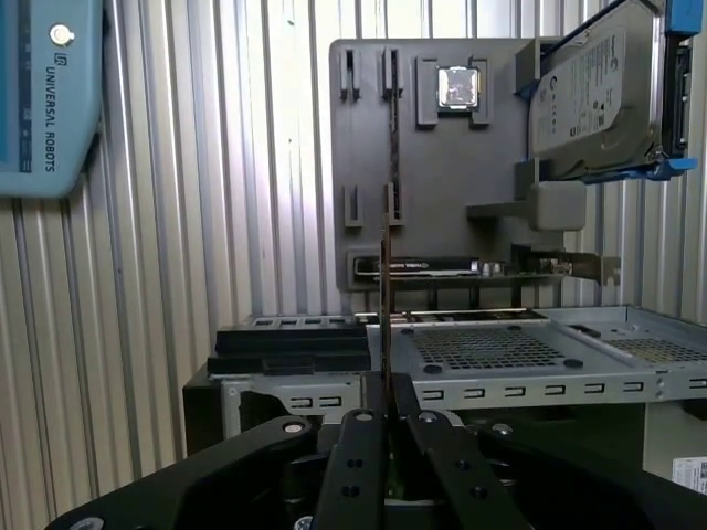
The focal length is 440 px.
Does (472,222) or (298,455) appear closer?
(298,455)

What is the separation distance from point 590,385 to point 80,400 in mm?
410

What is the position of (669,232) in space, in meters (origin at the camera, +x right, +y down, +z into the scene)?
(0.297, -0.036, 0.407)

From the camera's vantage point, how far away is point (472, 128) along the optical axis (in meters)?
0.378

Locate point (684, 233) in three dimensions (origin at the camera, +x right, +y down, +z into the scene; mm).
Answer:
(311, -35, 407)

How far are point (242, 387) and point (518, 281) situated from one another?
27.9 centimetres

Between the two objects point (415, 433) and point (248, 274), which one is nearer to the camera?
point (415, 433)

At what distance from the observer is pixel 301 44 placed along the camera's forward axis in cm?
37.1

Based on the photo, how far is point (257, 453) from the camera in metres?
0.098

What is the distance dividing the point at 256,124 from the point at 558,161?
0.248 metres

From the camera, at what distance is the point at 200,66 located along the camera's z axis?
0.368 m

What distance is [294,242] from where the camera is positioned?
15.22 inches

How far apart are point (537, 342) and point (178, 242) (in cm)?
30.0

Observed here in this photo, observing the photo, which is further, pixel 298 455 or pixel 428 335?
pixel 428 335

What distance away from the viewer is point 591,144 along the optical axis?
293 mm

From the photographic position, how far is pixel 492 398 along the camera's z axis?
23.1 cm

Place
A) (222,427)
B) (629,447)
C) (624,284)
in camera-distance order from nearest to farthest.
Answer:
(222,427)
(629,447)
(624,284)

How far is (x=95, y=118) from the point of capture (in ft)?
1.126

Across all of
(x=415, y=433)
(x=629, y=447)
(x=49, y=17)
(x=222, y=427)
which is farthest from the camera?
(x=49, y=17)

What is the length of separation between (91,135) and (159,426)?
25.8 cm

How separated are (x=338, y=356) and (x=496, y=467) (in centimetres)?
14.7

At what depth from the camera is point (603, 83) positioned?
27.8 cm

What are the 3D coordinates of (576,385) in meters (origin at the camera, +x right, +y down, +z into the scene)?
(0.119, 0.062, 0.233)
